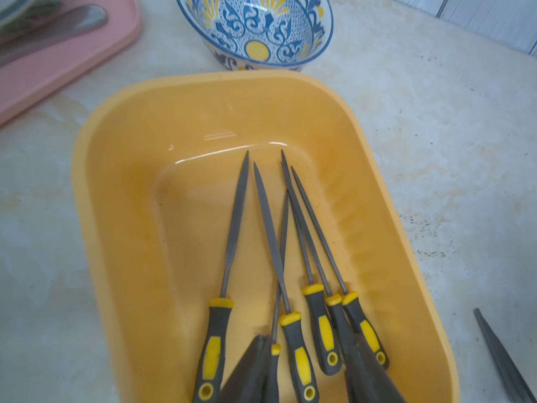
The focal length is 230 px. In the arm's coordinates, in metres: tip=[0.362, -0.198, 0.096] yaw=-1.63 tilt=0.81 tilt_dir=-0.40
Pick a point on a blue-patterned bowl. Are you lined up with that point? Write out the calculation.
Blue-patterned bowl: at (256, 34)
Going straight down, the gripper lands at: (263, 312)
Gap right in the image ≈ -0.017 m
Gap up in the image ≈ 0.234 m
Image right, in the arm's axes = (cos(yaw), sin(yaw)) = (cos(-1.63), sin(-1.63)) = (-0.059, -0.998)
Image up, in the arm's axes = (-sin(yaw), cos(yaw)) = (0.998, -0.059)
Move = gap right × image right + gap up × image up = -0.017 × (-0.059, -0.998) + 0.234 × (0.998, -0.059) = (0.235, 0.003) m
New position = tip + move = (0.362, -0.198) + (0.235, 0.003) = (0.597, -0.195) m
Length of the move = √(0.235² + 0.003²) = 0.235 m
Lined up (within 0.02 m)? 0.235 ≥ 0.02, so no
